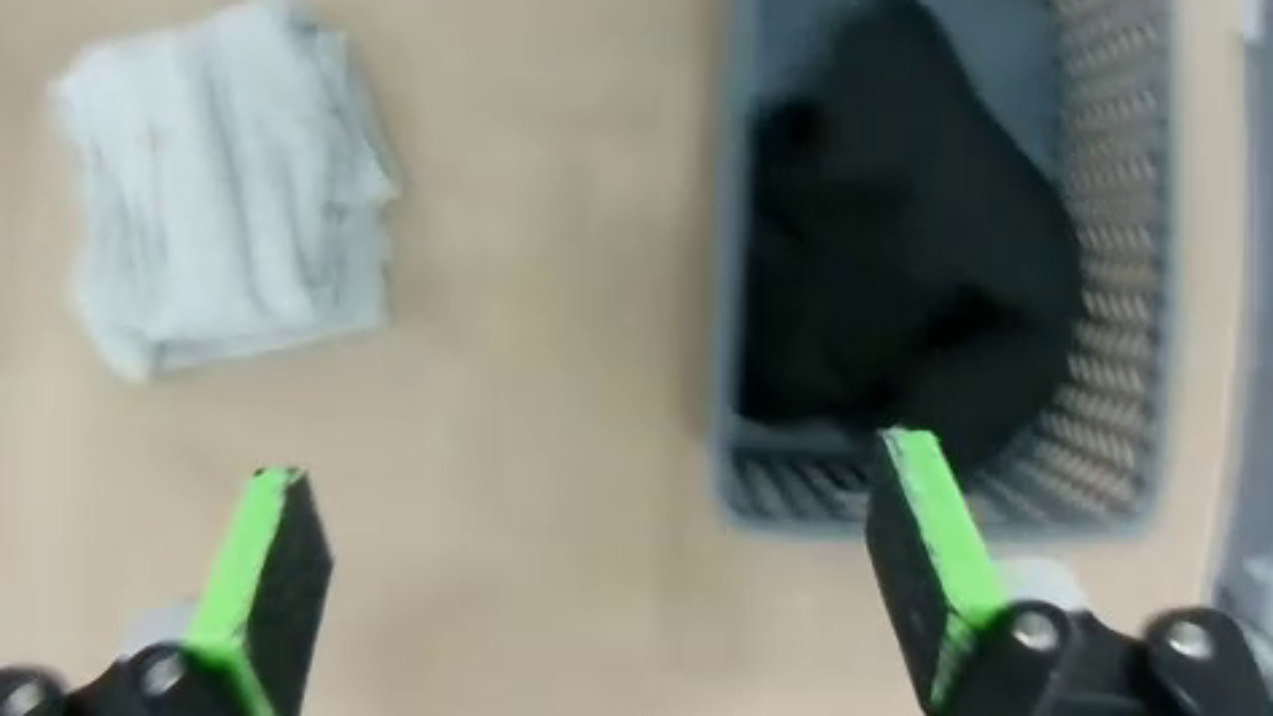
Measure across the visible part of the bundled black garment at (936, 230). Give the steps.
Real size ≈ 13.8 cm
Edge pixels: (755, 221), (1075, 237)
Apparent size = √((1075 - 755)² + (237 - 221)²) = 320 px
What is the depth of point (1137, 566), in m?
0.541
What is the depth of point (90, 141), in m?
0.467
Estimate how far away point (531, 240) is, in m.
0.530
